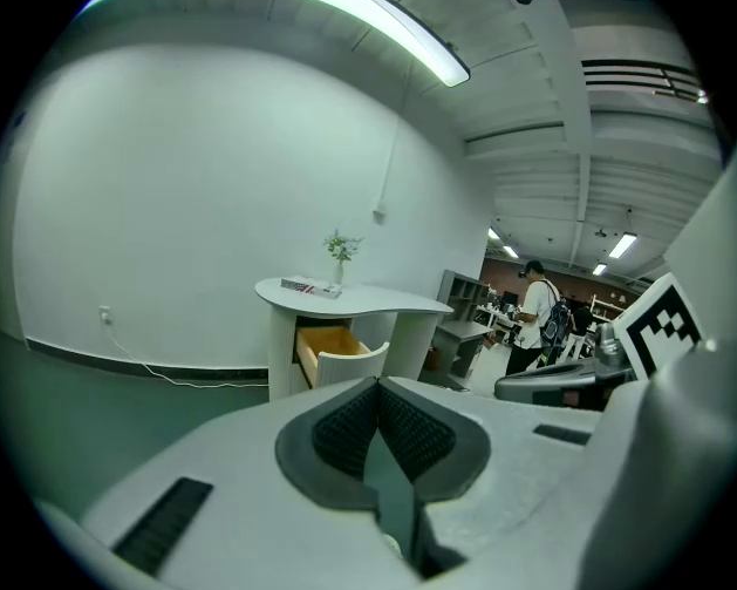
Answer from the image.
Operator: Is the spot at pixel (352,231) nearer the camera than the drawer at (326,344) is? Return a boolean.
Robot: false
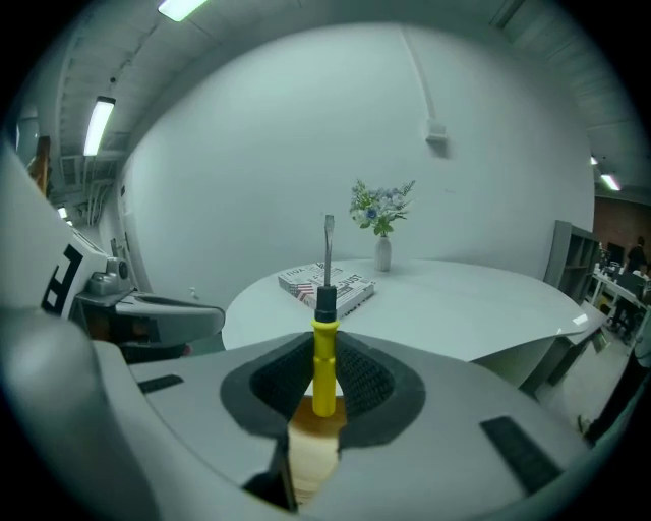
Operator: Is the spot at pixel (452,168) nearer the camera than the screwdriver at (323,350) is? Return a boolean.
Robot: false
